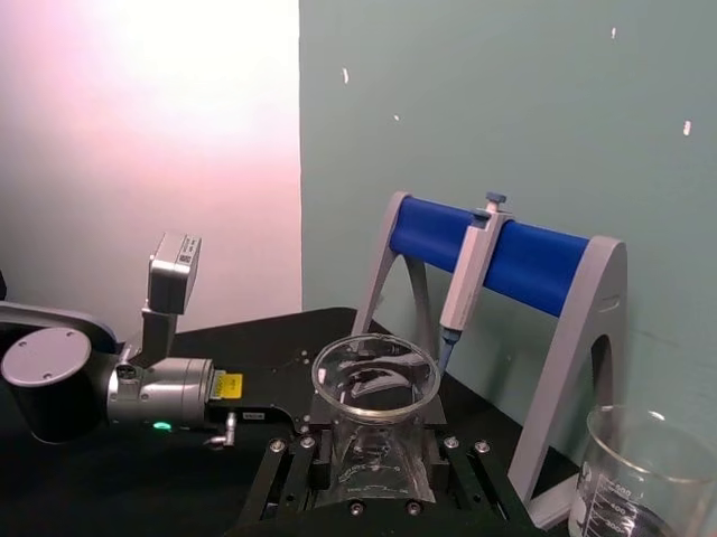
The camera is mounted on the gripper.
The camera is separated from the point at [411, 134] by 68.0 centimeters.
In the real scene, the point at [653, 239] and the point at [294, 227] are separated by 82.4 centimeters, point to point.
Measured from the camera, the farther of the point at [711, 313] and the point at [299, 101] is the point at [299, 101].
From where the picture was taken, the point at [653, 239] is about 39.3 centimeters away.
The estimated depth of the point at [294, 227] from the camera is 109.8 centimeters.
